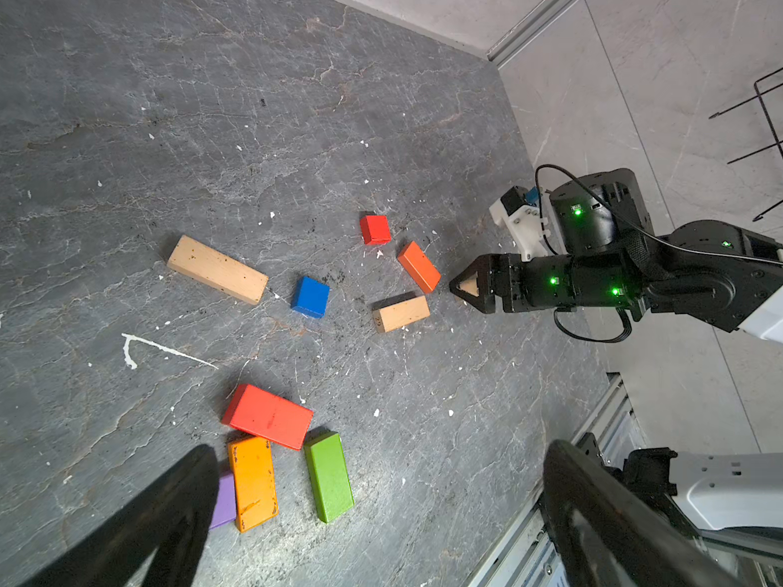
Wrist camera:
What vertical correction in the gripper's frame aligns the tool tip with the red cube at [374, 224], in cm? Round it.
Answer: down: 4
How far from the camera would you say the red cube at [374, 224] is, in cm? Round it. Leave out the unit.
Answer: 40
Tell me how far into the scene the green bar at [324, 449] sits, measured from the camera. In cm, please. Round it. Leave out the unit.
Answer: 30
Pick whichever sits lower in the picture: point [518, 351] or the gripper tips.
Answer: the gripper tips
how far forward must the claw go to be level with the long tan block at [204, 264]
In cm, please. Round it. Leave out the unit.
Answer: 19
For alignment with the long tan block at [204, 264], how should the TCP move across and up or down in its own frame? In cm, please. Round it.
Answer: left: 14 / down: 3
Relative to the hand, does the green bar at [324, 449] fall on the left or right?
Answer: left
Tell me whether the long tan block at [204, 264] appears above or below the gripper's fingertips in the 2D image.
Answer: above
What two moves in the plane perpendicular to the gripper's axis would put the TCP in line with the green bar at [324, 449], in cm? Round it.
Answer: left: 5 / down: 18
